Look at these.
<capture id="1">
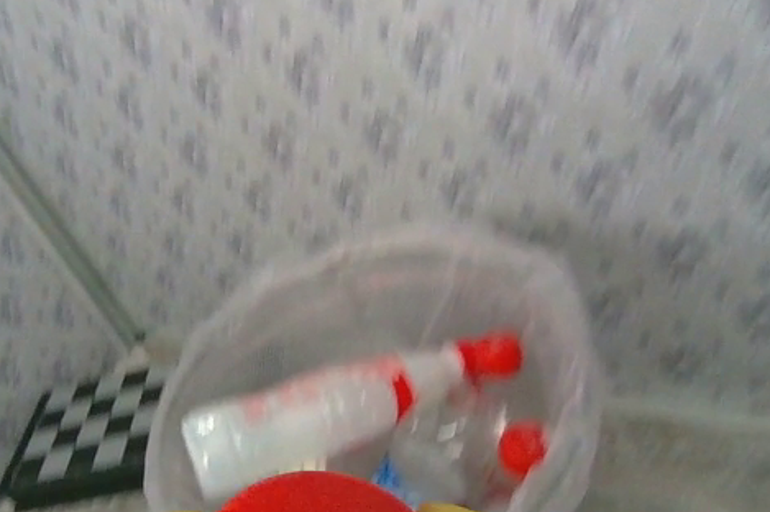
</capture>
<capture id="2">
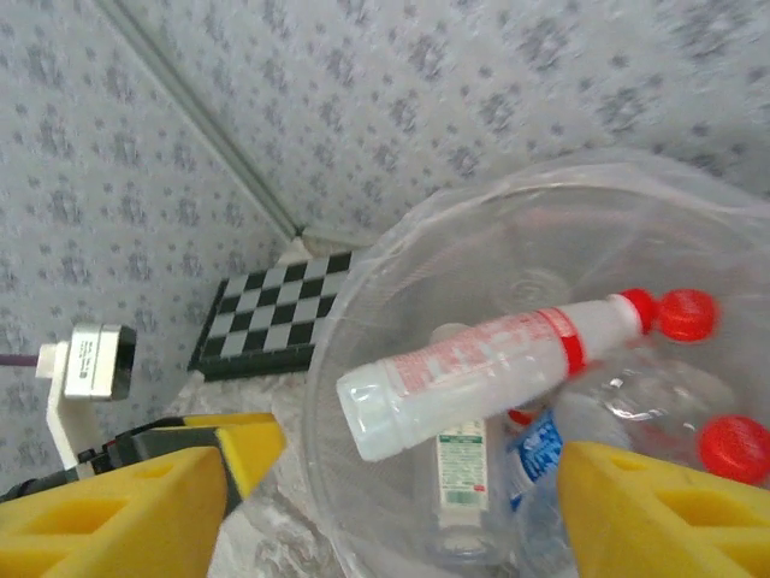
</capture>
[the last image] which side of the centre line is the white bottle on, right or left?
right

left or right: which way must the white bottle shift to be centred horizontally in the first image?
right

